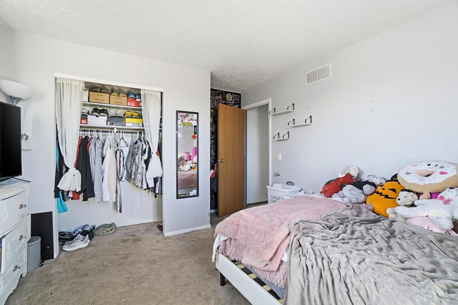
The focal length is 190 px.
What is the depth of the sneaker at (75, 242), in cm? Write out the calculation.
Edge pixels: (62, 247), (89, 239)
Physical size parallel to the image plane ≈ 37.1 cm
Size in pixels = sqrt((89 - 62)^2 + (247 - 239)^2) = 28 px
Depth = focal length * physical size / size in pixels = 190 * 37.1 / 28 = 251.8 cm
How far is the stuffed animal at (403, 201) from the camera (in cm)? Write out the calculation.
Edge pixels: (411, 190), (393, 219)
Physical size parallel to the image plane ≈ 27.3 cm
Size in pixels = sqrt((411 - 393)^2 + (219 - 190)^2) = 34 px
Depth = focal length * physical size / size in pixels = 190 * 27.3 / 34 = 152.6 cm
